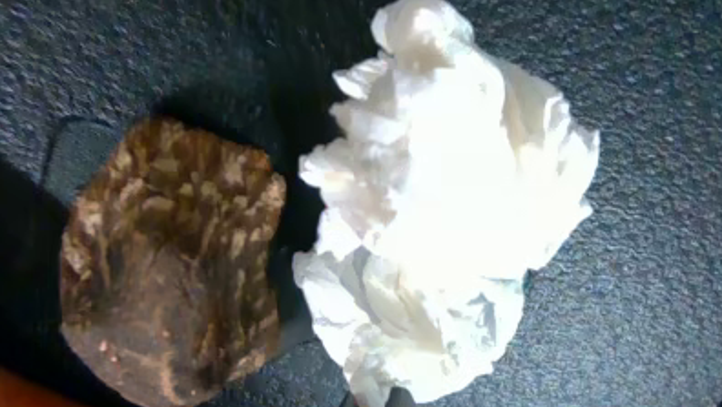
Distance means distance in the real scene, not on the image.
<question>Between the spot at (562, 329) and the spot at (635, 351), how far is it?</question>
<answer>roughly 0.8 inches</answer>
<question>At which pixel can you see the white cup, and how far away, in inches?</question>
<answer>white cup not found</answer>
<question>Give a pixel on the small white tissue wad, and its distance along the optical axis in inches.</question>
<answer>(438, 227), 3.3 inches</answer>
